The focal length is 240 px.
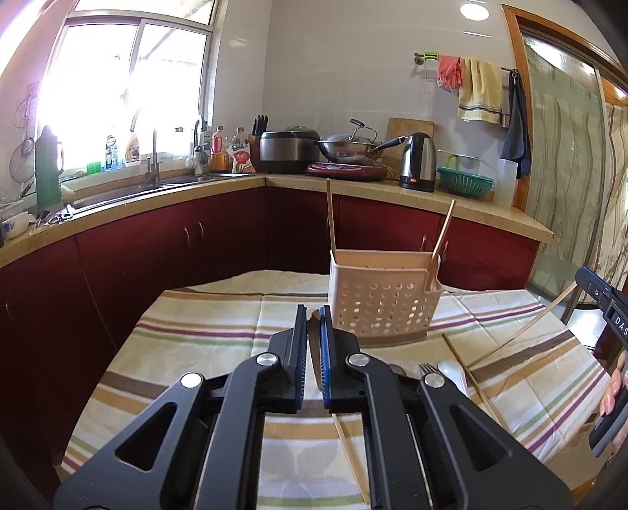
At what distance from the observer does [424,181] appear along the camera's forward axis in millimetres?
817

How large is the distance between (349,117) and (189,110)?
3.247 ft

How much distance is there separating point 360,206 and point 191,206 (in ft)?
1.868

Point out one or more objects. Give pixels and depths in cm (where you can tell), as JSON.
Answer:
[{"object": "striped tablecloth", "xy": [204, 325], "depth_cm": 38.6}, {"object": "chopstick", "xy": [351, 457], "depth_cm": 19.2}, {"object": "fork", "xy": [427, 369]}, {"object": "perforated utensil basket", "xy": [382, 311], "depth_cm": 33.9}, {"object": "white spoon", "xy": [451, 374]}]

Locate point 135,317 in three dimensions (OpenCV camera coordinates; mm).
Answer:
(-561, 203, 587)

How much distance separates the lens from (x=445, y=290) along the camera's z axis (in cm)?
55.9

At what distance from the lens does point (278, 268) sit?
1.120 metres

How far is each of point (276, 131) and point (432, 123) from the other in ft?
2.600

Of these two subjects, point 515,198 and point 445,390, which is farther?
point 515,198

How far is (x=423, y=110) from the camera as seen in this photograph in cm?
102.0

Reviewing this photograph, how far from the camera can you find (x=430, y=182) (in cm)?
82.5

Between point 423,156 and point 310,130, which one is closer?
point 423,156

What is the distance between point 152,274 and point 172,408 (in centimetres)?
74.1

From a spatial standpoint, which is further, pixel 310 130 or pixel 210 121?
pixel 210 121

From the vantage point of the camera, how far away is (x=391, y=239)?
30.83 inches

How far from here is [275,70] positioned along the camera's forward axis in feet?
4.515

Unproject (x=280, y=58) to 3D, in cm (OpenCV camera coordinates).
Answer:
(-24.2, -141.6, 132.0)

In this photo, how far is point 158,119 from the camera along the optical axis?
1.006 m
